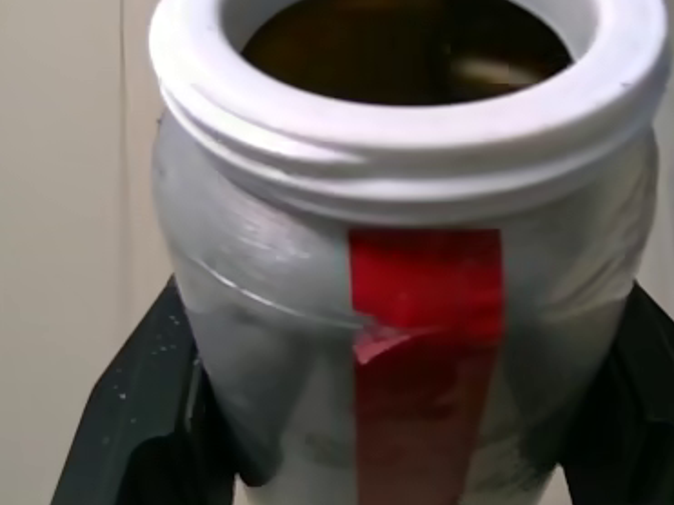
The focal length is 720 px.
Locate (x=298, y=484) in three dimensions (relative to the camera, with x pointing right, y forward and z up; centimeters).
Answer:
(-0.4, 8.6, -2.8)

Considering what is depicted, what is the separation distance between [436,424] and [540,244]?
0.071ft

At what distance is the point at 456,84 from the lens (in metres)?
0.090

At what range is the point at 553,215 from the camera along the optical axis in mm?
64

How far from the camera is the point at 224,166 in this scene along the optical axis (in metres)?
0.064

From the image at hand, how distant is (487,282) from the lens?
0.064m

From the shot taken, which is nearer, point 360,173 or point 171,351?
point 360,173

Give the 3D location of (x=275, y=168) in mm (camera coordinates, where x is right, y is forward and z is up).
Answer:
(-5, 61, 7)

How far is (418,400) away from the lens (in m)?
0.070

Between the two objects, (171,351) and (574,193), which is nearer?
(574,193)

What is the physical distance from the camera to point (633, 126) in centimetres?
6.2

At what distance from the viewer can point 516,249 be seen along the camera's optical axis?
0.210 feet

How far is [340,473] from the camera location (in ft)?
0.265

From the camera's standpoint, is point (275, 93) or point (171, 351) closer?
point (275, 93)

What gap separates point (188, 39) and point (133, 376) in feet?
0.138

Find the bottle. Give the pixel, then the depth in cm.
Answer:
(411,211), 6.0 cm
